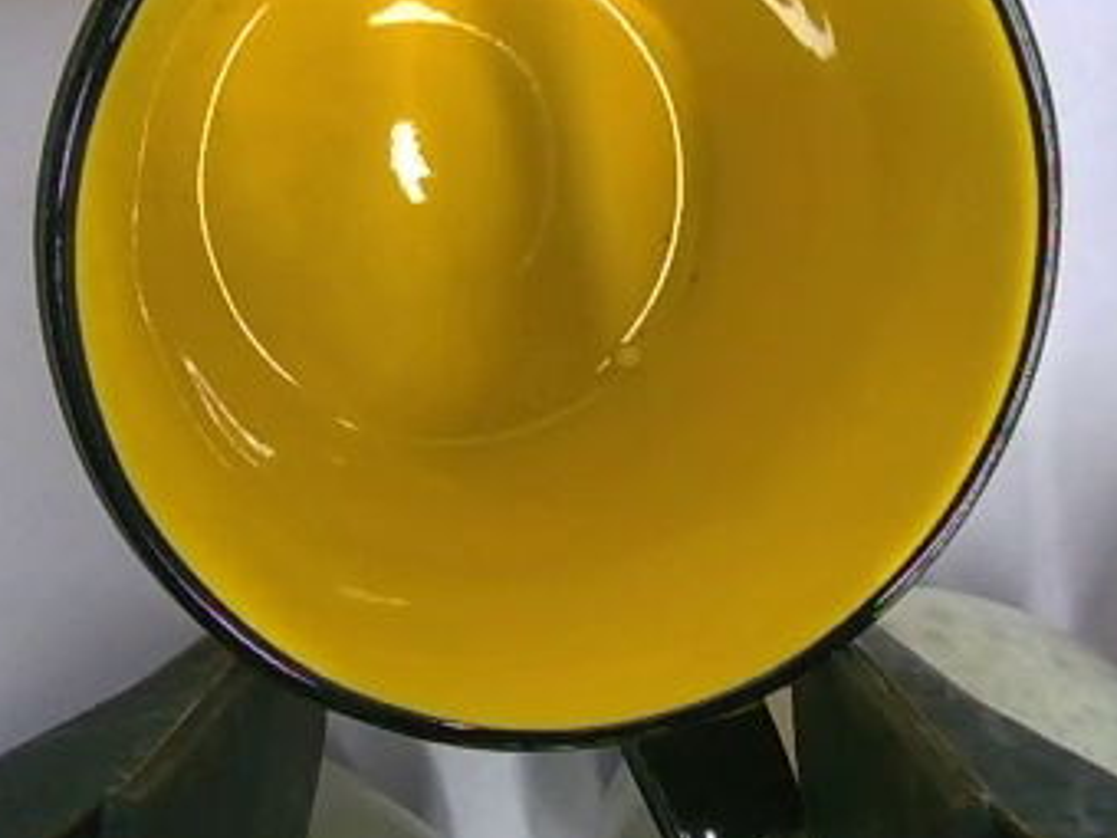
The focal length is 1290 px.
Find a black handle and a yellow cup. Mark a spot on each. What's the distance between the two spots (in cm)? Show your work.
Black handle: at (717, 780), depth ≈ 13.8 cm
Yellow cup: at (550, 169), depth ≈ 17.2 cm
Gap across the image ≈ 7.6 cm
Depth gap = 17.2 - 13.8 = 3.4 cm
Straight-line distance = √(gap across the image² + depth gap²) = √(7.6² + 3.4²) = 8.3 cm
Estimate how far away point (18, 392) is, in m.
0.18
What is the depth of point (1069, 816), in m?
0.08
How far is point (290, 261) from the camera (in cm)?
17.3
